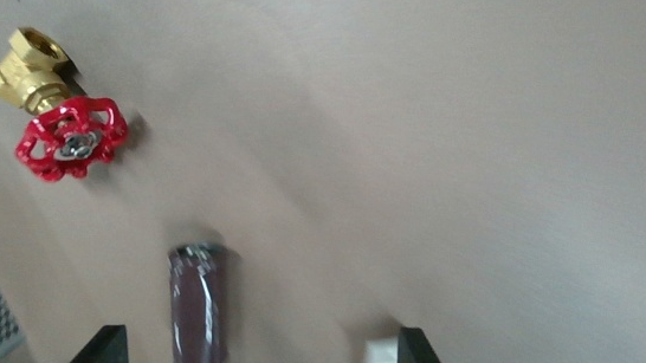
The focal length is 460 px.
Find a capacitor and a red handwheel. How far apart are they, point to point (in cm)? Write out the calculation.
Capacitor: at (198, 311), depth ≈ 22.7 cm
Red handwheel: at (57, 122), depth ≈ 20.1 cm
Gap across the image ≈ 10.7 cm
Depth gap = 22.7 − 20.1 = 2.6 cm
Distance = √(gap across the image² + depth gap²) = √(10.7² + 2.6²) = 11.0 cm
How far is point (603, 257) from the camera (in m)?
0.212
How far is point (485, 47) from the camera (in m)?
0.206
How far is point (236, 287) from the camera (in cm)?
24.5
